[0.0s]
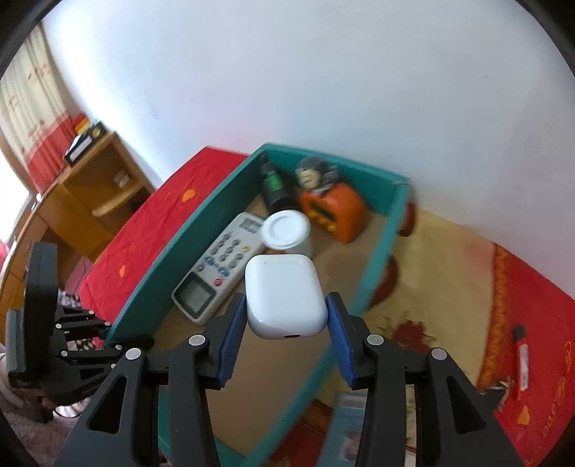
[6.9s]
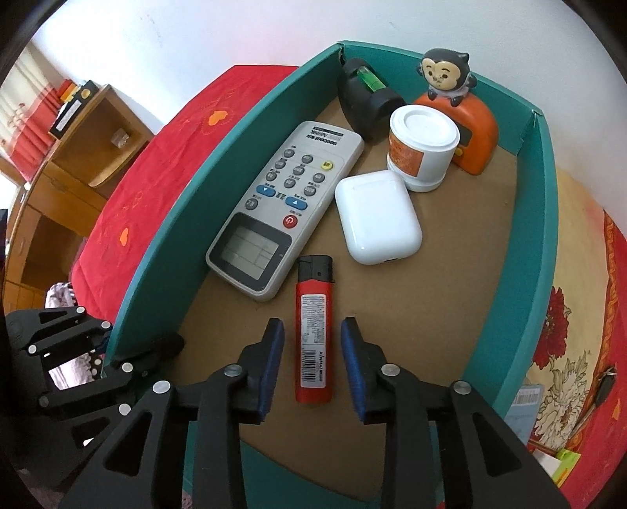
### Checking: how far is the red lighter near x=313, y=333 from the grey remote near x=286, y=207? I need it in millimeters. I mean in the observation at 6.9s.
Roughly 74 millimeters in a straight line.

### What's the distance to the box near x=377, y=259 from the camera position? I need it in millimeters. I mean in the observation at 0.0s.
157 millimeters, roughly.

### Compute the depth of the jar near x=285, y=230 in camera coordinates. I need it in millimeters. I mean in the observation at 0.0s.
Somewhere near 196 millimeters.

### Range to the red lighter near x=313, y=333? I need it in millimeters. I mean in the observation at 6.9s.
Close to 121 millimeters.

